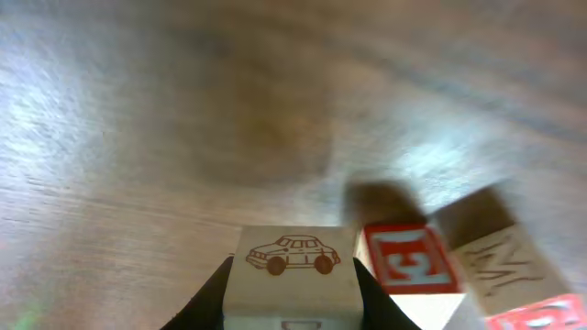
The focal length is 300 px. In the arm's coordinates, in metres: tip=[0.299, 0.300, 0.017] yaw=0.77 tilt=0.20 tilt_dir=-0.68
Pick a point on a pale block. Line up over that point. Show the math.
Pale block: pixel (292, 288)
Going straight down, the gripper lands at: (289, 212)
Gap right in the image ≈ 0.000 m
Gap up in the image ≈ 0.018 m (as if seen from straight overhead; perspective puts the point's pixel below the landing spot)
Image right, in the arm's axes = (cos(yaw), sin(yaw)) = (cos(0.77), sin(0.77)) = (0.718, 0.696)
Image up, in the arm's axes = (-sin(yaw), cos(yaw)) = (-0.696, 0.718)
Move = gap right × image right + gap up × image up = 0.000 × (0.718, 0.696) + 0.018 × (-0.696, 0.718) = (-0.013, 0.013) m
New position = tip + move = (0.299, 0.300) + (-0.013, 0.013) = (0.286, 0.313) m
Length of the move = √((-0.013)² + 0.013²) = 0.018 m
Lined up to begin with (within 0.02 m)? 0.018 < 0.02, so yes
